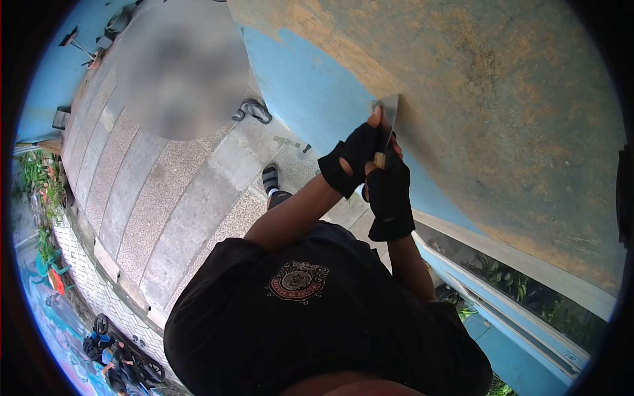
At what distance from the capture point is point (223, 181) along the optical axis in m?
1.390

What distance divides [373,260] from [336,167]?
0.620ft

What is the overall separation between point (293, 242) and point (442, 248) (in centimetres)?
191.6

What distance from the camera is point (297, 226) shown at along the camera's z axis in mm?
377

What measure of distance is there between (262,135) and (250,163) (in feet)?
0.726

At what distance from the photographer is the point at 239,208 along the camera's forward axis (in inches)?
56.87

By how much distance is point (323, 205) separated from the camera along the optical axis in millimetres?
371

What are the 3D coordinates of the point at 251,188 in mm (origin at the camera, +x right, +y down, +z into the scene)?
(-528, -61, 1445)

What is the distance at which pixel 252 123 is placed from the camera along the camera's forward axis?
1.362m

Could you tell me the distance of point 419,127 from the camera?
0.984 ft

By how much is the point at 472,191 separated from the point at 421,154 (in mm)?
127

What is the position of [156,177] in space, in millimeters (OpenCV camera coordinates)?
(-1379, -160, 1270)

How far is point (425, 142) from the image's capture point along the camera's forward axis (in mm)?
318

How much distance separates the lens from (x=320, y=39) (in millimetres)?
262

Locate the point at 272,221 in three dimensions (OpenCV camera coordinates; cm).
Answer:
(-9.6, 4.9, 38.2)

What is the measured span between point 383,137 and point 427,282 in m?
0.296

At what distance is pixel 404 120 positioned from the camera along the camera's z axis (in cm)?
31.6
